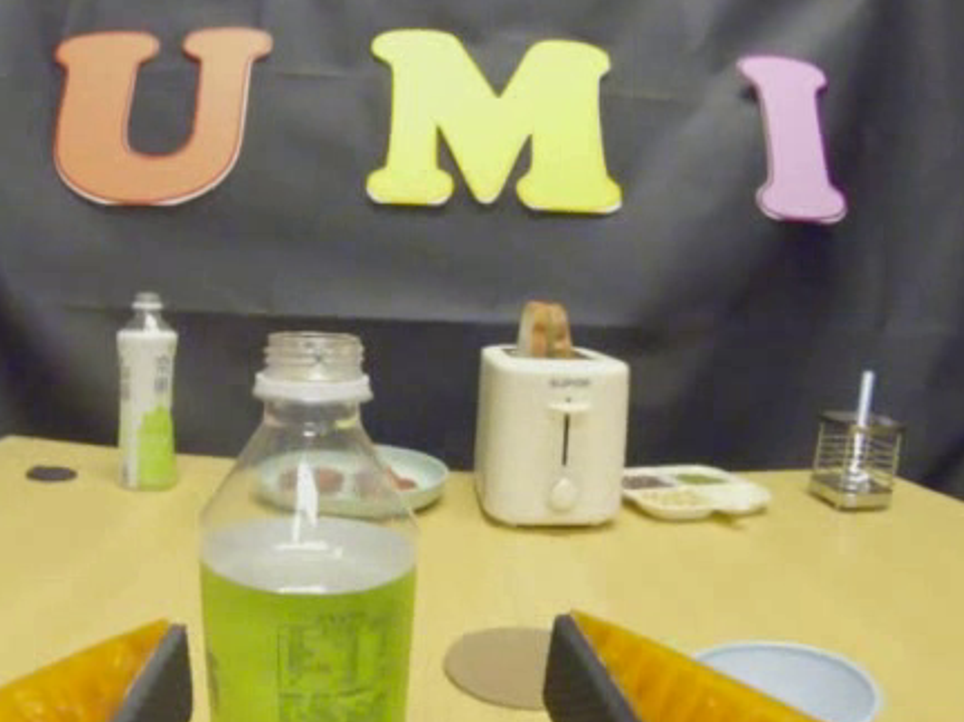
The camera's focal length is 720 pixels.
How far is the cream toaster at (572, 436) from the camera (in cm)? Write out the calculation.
Actual size: about 13.1 cm
Edges: (477, 433), (625, 438)
Size in pixels = sqrt((625 - 477)^2 + (438 - 433)^2) = 148 px
Depth = focal length * actual size / size in pixels = 720 * 13.1 / 148 = 63.7 cm
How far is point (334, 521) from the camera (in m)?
0.169
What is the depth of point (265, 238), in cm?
90.7
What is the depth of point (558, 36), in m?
0.905
